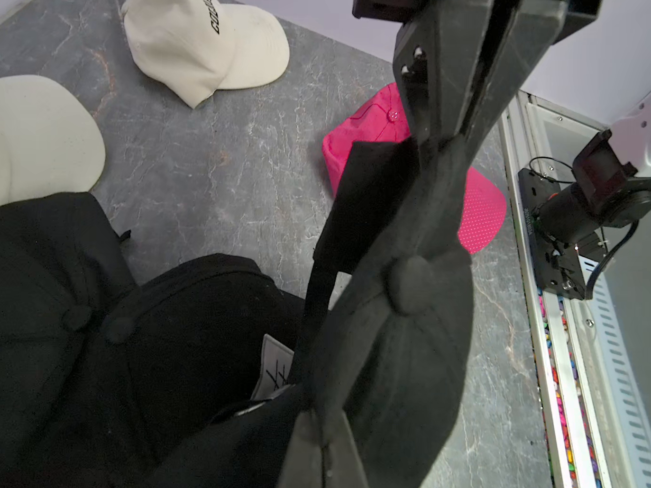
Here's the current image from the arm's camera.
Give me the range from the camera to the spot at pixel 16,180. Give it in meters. It's roughly 0.286 m from the lens.
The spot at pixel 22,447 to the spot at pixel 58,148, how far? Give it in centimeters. About 26.2 cm apart.
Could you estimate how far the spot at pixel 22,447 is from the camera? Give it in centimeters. Somewhere near 15.8 cm.
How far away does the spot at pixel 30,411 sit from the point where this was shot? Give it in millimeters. That's 165 mm.
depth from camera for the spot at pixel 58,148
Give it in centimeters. The camera is 30.7 cm from the spot at pixel 58,148.
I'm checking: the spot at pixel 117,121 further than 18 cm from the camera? Yes.
